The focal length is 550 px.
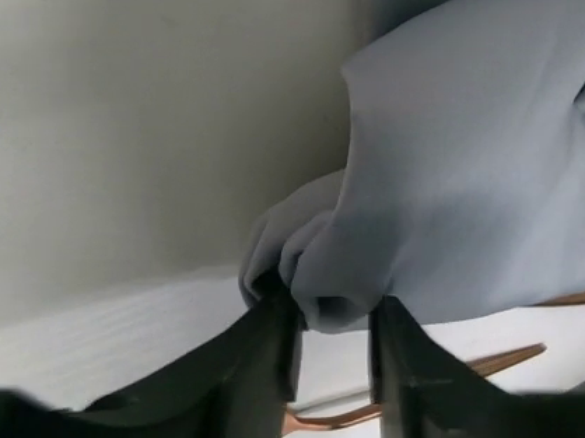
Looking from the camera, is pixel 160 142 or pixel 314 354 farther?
pixel 314 354

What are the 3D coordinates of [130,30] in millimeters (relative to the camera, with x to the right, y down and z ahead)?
(-30, -35, 108)

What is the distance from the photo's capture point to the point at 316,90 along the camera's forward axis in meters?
0.132

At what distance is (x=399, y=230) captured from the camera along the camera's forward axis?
14.1 centimetres

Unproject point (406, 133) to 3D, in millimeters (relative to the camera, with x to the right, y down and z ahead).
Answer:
(27, -20, 127)

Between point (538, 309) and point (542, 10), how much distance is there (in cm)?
17.1

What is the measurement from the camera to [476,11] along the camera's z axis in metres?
0.126

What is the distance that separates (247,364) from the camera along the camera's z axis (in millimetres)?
94

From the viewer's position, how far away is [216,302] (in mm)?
159

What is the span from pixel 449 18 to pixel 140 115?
7.3cm

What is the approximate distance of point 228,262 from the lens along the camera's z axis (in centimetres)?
15.0

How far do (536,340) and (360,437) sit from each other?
0.109m

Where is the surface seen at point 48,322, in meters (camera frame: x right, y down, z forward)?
(-0.059, 0.025, 0.139)

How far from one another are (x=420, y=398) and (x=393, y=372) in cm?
1.3

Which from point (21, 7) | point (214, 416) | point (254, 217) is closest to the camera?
point (214, 416)

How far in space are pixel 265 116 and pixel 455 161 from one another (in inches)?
1.91

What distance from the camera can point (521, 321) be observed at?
0.838ft

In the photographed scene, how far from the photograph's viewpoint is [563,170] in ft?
0.538

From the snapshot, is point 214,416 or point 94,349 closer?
point 214,416

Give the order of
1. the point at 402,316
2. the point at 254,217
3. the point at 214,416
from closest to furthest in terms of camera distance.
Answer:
the point at 214,416, the point at 402,316, the point at 254,217

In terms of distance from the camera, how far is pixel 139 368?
6.33 inches

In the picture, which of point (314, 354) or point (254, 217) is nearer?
point (254, 217)
